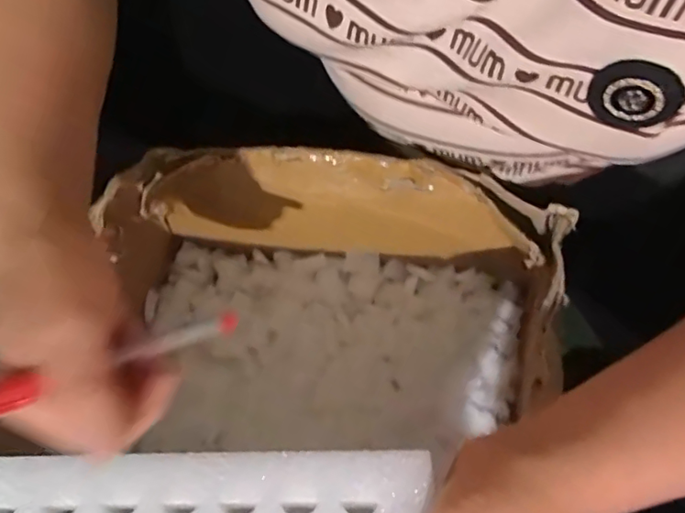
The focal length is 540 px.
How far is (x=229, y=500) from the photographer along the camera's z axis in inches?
10.18

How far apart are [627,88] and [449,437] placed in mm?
288

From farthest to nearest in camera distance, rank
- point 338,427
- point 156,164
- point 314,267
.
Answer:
point 314,267
point 338,427
point 156,164

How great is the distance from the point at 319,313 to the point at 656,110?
11.75 inches

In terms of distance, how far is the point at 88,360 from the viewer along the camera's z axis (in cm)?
20.6

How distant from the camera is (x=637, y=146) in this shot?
241mm

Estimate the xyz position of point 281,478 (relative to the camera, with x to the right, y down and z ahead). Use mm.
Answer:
(-31, 112, 263)

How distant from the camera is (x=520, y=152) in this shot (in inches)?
13.13

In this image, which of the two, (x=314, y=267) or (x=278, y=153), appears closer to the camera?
(x=278, y=153)

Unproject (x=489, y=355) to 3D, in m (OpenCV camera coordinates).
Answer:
(0.121, 0.083, 0.441)

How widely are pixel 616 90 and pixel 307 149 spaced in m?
0.211

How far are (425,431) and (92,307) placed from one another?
0.281 m

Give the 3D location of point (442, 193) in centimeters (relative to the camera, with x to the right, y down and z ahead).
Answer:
(7.0, -4.3, 37.9)

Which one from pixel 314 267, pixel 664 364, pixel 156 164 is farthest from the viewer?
pixel 314 267

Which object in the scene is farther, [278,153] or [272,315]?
[272,315]

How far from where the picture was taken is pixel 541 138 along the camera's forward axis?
27.0 cm

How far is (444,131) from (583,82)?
130mm

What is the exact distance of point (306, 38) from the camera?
0.281m

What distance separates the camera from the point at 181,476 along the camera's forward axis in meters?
0.265

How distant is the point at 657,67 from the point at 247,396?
34.3 centimetres

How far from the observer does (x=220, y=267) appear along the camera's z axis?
48.9cm

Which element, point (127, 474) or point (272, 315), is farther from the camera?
point (272, 315)

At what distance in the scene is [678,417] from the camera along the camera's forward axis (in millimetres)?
229
